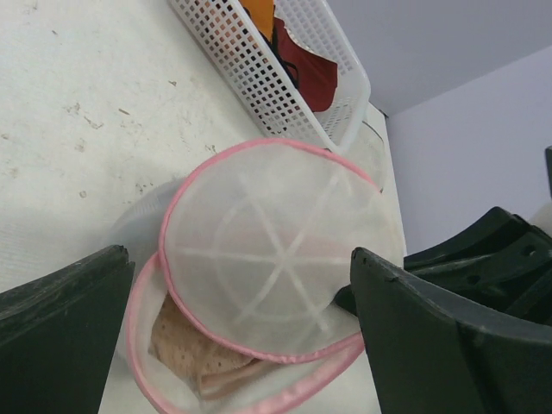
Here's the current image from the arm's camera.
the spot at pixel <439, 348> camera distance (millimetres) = 79
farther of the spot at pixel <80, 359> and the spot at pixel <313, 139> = spot at pixel <313, 139>
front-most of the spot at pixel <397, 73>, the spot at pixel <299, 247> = spot at pixel <299, 247>
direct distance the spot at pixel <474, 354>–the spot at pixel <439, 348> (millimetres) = 13
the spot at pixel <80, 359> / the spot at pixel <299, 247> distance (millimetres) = 146
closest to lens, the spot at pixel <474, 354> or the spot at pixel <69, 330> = spot at pixel <474, 354>
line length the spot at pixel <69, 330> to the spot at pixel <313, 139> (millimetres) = 456
